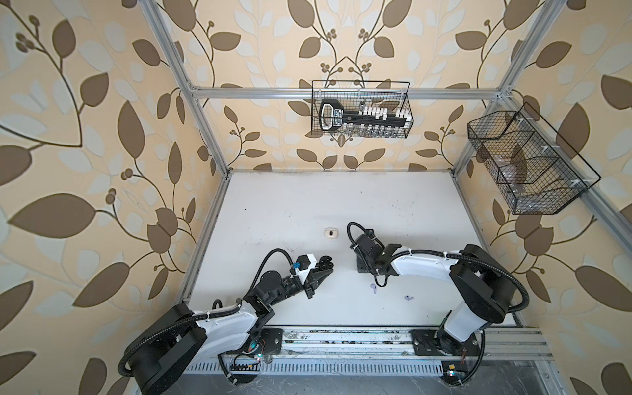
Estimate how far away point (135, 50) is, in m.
0.698
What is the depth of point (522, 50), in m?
0.809
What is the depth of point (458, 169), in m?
1.215
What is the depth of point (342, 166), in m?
1.243
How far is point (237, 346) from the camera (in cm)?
61.9
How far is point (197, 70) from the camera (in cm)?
89.2
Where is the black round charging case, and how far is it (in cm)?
(325, 263), 73.6 cm
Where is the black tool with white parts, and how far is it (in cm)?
(332, 117), 85.6 cm
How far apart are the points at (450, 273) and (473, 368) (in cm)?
44.6
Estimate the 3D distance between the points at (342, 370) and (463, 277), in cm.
48.3
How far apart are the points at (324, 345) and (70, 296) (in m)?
0.648
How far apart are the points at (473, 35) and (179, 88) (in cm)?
104.7
